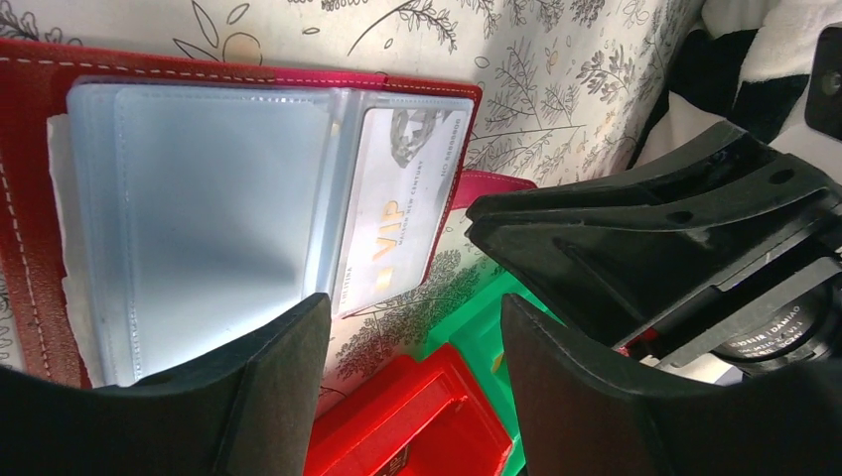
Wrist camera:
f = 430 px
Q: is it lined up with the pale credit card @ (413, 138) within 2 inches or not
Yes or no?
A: Yes.
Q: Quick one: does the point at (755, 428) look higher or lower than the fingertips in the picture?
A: In the picture, the point at (755, 428) appears lower than the fingertips.
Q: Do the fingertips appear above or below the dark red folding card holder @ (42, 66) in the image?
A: In the image, the fingertips are below the dark red folding card holder @ (42, 66).
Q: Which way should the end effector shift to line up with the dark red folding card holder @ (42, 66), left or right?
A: Confirmed: left.
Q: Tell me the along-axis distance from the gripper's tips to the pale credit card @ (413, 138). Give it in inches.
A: Something like 1.9 inches.
